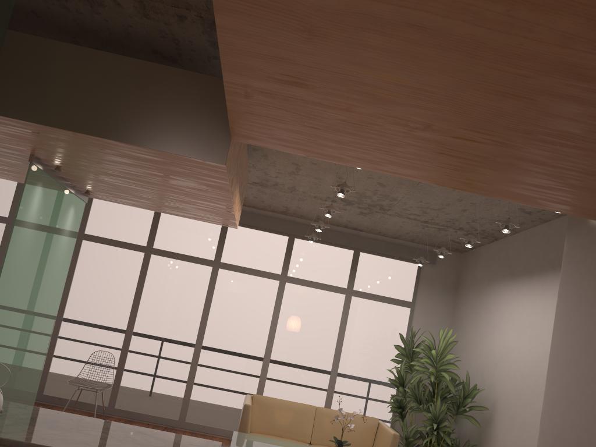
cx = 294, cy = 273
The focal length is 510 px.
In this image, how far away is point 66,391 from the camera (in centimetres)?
732

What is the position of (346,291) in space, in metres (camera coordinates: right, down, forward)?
(0.79, 0.28, 7.76)

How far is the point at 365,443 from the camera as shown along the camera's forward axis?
6300 millimetres

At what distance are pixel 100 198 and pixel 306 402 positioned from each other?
411cm

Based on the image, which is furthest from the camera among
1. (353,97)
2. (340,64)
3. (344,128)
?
(344,128)

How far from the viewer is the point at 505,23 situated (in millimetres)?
1733

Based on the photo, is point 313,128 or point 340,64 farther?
point 313,128

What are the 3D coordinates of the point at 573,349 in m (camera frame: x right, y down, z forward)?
(1.93, 0.53, 3.56)

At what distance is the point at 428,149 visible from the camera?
9.46 ft

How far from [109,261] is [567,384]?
6189mm

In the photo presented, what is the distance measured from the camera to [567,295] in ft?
12.3

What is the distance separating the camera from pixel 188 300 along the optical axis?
24.9 ft

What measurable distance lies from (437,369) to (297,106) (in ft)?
14.4

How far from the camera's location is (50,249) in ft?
15.6

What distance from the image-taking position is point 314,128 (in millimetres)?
2914

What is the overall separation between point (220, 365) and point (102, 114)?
4.83 m

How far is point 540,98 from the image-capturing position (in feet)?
7.03

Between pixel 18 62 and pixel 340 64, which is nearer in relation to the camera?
pixel 340 64

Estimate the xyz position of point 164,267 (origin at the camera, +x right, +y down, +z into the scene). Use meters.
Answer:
(-1.92, -0.09, 7.61)

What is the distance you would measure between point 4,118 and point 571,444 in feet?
13.9

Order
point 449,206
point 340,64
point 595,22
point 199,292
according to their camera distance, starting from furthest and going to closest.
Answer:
point 199,292 → point 449,206 → point 340,64 → point 595,22

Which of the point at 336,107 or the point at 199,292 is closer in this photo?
the point at 336,107

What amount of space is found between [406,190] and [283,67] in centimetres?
347
